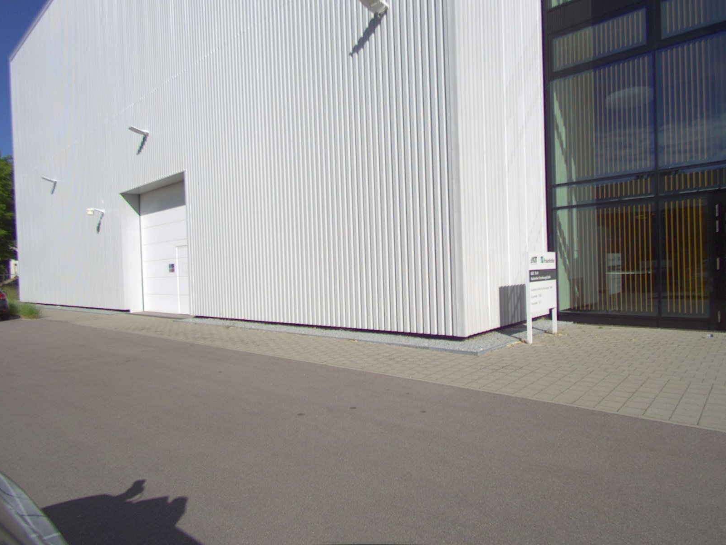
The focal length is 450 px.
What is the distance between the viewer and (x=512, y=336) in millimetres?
8032

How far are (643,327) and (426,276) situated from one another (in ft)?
15.4

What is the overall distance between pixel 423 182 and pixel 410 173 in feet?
1.03

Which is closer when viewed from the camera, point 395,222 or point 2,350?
point 395,222

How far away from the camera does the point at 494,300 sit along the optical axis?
26.6ft

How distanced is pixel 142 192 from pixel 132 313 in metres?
4.43

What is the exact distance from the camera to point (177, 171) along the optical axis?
13.9m

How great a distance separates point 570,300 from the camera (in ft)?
32.3

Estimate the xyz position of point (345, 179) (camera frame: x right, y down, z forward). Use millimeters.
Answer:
(-357, -1836, 9149)

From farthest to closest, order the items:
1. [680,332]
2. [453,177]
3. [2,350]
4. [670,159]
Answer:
[2,350], [670,159], [680,332], [453,177]

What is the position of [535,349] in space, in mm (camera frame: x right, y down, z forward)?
(2697, 1163, 7027)

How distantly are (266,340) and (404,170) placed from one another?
4130mm

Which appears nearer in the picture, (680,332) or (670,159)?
(680,332)

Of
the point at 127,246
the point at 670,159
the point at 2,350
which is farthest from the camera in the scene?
the point at 127,246

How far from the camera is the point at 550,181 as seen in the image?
1027 centimetres

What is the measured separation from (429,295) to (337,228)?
2.57m

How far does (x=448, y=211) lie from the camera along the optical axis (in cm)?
752

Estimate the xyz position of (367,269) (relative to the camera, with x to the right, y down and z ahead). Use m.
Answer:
(0.10, -0.05, 8.82)

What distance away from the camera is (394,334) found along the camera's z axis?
856cm

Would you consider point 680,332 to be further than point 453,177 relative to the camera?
Yes

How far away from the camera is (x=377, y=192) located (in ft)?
28.0

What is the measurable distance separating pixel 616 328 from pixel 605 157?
3496 millimetres

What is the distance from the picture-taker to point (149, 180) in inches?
596
